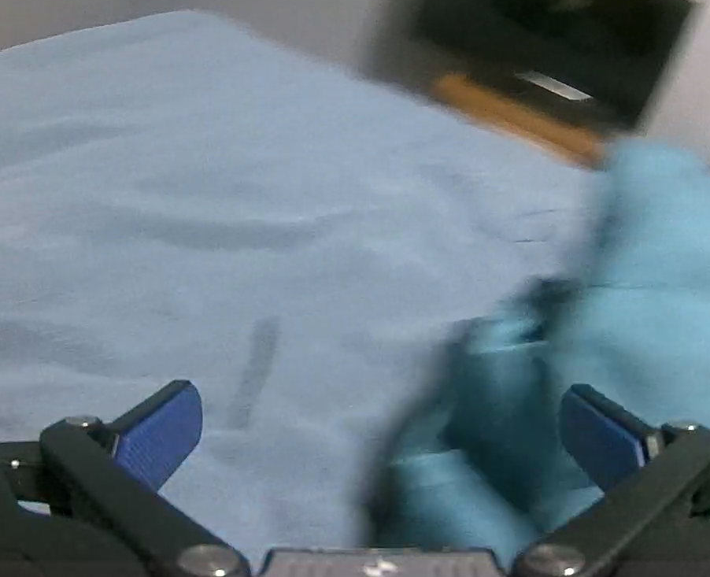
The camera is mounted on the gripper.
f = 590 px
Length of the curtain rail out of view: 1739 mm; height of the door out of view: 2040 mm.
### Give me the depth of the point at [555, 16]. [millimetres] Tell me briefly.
About 1628 mm from the camera.

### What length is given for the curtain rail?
1739 mm

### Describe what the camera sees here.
A pale blue sheet with soft wrinkles fills much of the view, with teal cloth on the right. Something dark with an orange-brown strip is blurred in the background at the top right. Two black gripper fingers with blue pads reach in from the bottom corners.

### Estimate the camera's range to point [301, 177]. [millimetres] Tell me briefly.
About 580 mm from the camera.

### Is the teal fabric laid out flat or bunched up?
It is bunched up in a loose heap.

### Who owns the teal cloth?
The photo gives no way to tell who owns it.

